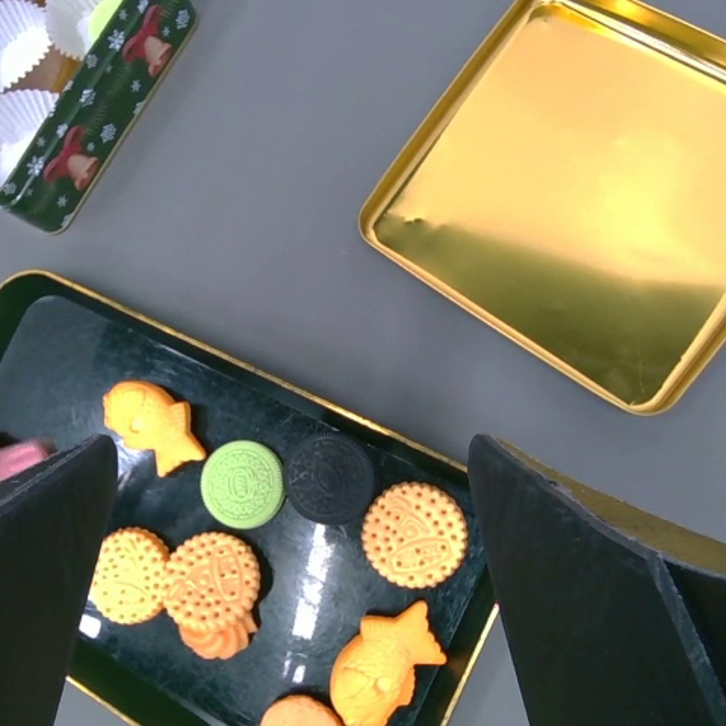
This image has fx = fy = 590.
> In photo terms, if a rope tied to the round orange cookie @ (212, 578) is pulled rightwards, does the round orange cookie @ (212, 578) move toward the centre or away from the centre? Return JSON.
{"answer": "toward the centre"}
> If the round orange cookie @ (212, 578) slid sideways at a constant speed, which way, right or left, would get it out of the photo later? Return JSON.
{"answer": "right"}
